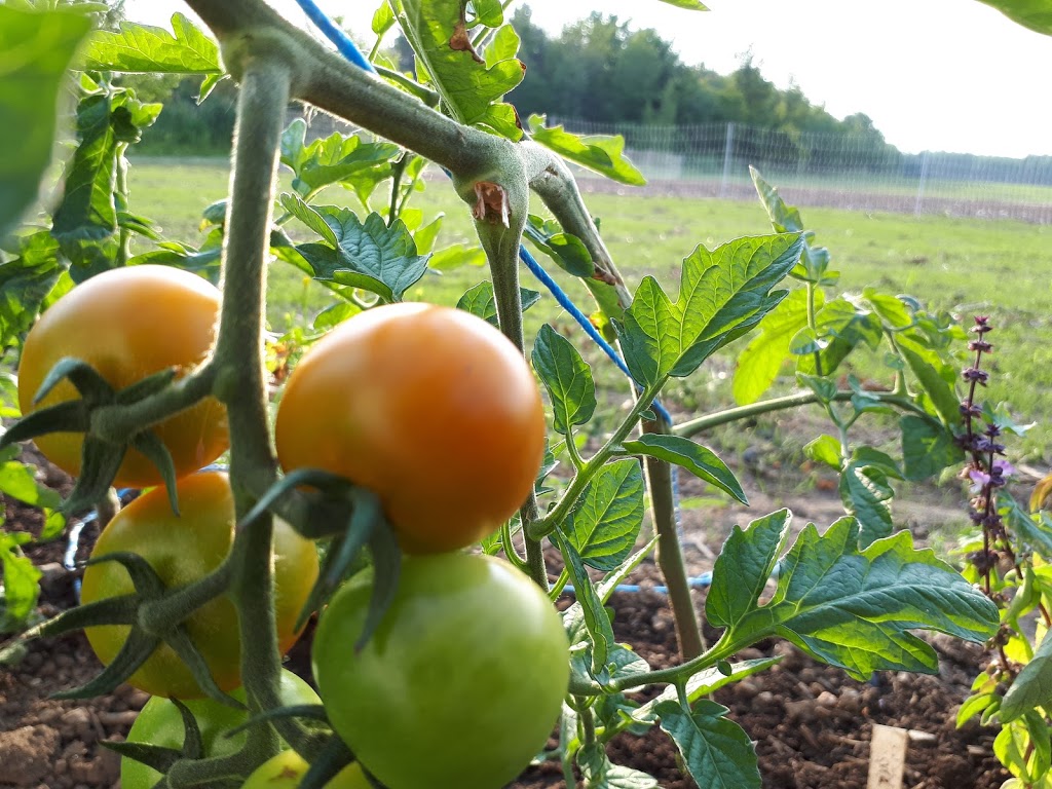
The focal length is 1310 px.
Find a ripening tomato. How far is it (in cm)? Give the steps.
Position in the image: (419, 421)
Edges: (301, 360), (534, 478)
Span in the image = √((534 − 301)² + (478 − 360)²) = 261 px
Physical span ≈ 6.2 cm
Depth = focal length × physical span / span in the image = 1310 × 6.2 / 261 = 31.1 cm
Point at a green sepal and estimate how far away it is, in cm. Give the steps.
Position in the image: (381, 578)
Edges: (360, 650), (379, 501)
Span in the image = √((379 − 360)² + (650 − 501)²) = 150 px
Physical span ≈ 3.4 cm
Depth = focal length × physical span / span in the image = 1310 × 3.4 / 150 = 29.7 cm
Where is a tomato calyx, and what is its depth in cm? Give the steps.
Position in the image: (140, 628)
Edges: (29, 630), (220, 593)
Span in the image = √((220 − 29)² + (630 − 593)²) = 195 px
Physical span ≈ 5.1 cm
Depth = focal length × physical span / span in the image = 1310 × 5.1 / 195 = 34.3 cm
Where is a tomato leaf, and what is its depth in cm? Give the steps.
Position in the image: (849, 599)
Edges: (714, 577), (997, 620)
Span in the image = √((997 − 714)² + (620 − 577)²) = 286 px
Physical span ≈ 10.2 cm
Depth = focal length × physical span / span in the image = 1310 × 10.2 / 286 = 46.7 cm
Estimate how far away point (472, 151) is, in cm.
41.6
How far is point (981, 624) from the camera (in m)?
0.459
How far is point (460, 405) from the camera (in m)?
0.310
